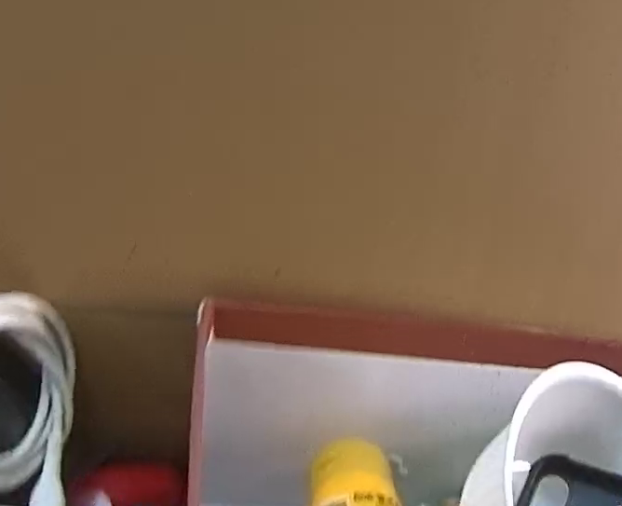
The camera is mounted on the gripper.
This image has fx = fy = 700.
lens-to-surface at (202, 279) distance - 0.267 metres
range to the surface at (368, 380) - 0.280 metres
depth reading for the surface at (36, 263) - 0.259 metres
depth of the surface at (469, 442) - 0.297 metres
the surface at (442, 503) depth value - 0.301 metres
